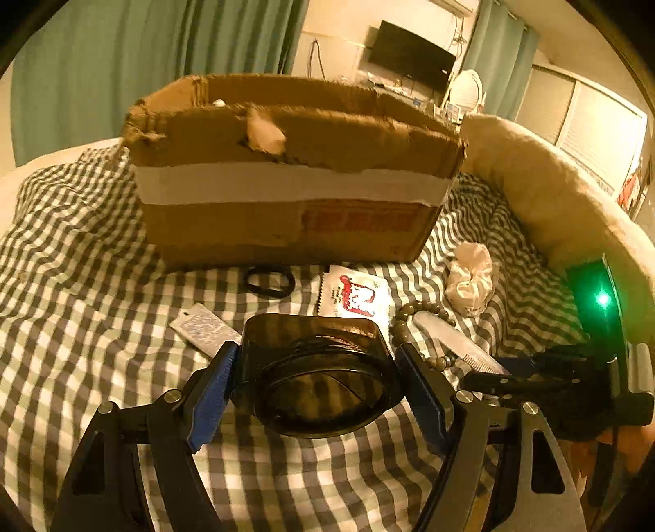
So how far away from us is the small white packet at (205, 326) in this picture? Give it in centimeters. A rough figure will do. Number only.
17

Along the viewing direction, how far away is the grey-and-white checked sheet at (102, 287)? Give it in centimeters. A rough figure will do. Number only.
16

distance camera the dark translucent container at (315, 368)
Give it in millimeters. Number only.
86

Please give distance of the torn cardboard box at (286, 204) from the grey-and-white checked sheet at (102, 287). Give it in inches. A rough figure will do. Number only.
7

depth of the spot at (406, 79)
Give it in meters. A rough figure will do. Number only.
1.49

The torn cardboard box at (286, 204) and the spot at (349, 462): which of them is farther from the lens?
torn cardboard box at (286, 204)

